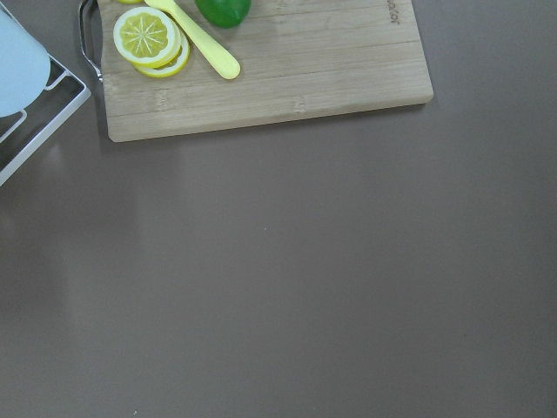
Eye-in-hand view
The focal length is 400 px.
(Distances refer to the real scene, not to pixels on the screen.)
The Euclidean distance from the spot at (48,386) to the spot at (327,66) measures 0.39 metres.
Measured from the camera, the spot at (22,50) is 0.29 metres away.
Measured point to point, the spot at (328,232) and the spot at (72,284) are 0.24 metres apart.
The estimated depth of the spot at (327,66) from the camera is 0.41 metres.
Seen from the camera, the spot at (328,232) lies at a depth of 0.40 metres.
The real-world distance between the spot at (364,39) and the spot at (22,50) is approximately 0.31 metres.
